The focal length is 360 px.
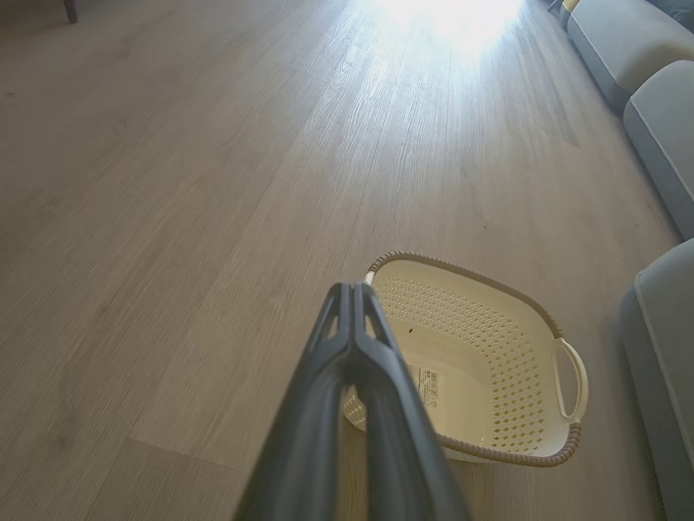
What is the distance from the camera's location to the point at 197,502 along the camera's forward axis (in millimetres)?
400

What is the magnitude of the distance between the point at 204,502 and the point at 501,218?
80.7cm

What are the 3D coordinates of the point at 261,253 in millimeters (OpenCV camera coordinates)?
(-148, -12, 616)

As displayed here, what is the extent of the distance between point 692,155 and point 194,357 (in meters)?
1.523

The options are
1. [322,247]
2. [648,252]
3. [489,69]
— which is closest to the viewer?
[322,247]

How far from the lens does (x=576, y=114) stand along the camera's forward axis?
55.86 inches

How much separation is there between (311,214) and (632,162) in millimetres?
1373

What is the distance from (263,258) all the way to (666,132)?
58.91 inches

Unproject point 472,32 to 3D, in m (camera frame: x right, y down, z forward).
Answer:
(0.610, -1.117, 1.650)

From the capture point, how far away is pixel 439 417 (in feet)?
1.712

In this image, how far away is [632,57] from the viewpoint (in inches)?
58.04

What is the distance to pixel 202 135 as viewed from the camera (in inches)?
29.26

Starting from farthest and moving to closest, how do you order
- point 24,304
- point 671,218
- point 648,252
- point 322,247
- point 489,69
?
point 489,69, point 671,218, point 648,252, point 322,247, point 24,304

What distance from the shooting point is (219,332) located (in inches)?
20.44

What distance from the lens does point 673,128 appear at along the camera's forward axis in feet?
3.822

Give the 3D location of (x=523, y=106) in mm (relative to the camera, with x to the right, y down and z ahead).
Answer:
(673, -591, 1302)

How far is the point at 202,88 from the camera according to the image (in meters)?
0.831

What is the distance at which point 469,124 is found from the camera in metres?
1.096

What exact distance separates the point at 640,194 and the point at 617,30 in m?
1.104

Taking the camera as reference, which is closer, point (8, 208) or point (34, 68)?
point (8, 208)

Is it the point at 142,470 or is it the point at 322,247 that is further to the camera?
the point at 322,247

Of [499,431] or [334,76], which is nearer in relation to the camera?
[499,431]

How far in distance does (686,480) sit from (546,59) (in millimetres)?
1941
